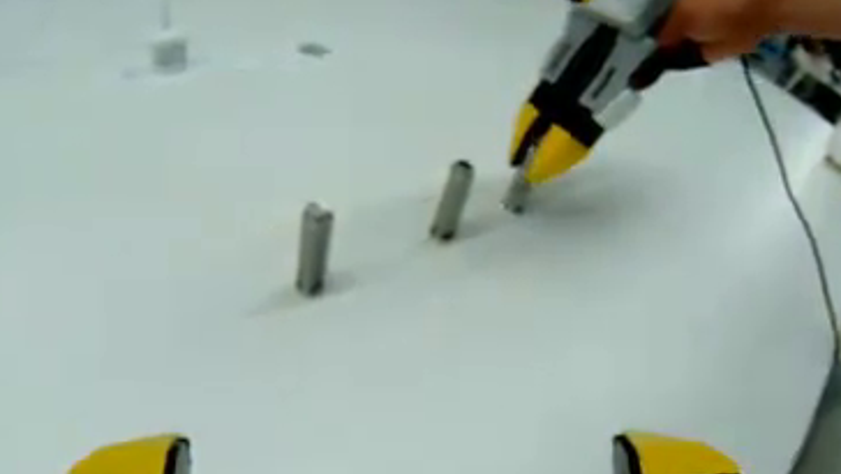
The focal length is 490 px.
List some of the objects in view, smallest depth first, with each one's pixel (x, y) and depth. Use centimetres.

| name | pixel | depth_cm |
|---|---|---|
| silver metal cylinder | [317, 223] | 23.3 |
| silver metal cylinder | [447, 220] | 31.1 |

